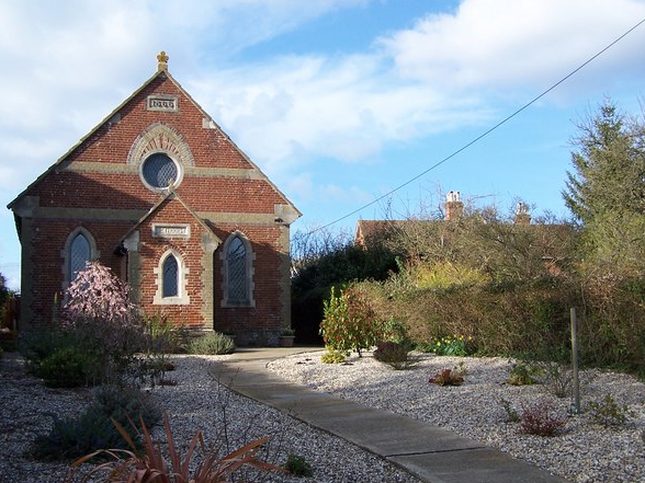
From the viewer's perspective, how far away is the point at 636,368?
39.5 ft

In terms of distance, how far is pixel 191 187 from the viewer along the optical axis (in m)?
25.6

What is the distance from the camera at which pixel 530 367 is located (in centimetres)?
1233

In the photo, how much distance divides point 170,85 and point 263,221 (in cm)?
592

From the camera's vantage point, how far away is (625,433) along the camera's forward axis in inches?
314

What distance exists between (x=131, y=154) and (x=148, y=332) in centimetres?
1351

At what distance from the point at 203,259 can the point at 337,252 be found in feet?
32.2

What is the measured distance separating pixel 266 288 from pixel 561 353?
1441cm

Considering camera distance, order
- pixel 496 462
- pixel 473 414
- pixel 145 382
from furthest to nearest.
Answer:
1. pixel 145 382
2. pixel 473 414
3. pixel 496 462

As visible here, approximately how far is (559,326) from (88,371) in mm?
8722

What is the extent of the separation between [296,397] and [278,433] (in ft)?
10.5

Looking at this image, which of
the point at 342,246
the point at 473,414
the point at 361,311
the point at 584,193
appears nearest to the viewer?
the point at 473,414

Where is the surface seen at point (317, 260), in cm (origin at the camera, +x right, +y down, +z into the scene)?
(-23, 87, 3347)

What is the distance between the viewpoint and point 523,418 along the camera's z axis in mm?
8338

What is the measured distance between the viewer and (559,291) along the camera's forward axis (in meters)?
13.8

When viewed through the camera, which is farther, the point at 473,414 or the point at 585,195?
the point at 585,195

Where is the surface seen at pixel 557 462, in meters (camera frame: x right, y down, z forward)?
(2.27, 2.14, 6.95)

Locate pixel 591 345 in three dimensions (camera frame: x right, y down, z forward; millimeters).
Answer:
(4820, 1865, 12917)

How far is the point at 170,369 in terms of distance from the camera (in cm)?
1505

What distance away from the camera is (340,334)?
1675 cm

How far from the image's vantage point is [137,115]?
25537 mm

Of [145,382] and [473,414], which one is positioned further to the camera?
[145,382]

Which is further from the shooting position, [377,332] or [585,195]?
[585,195]
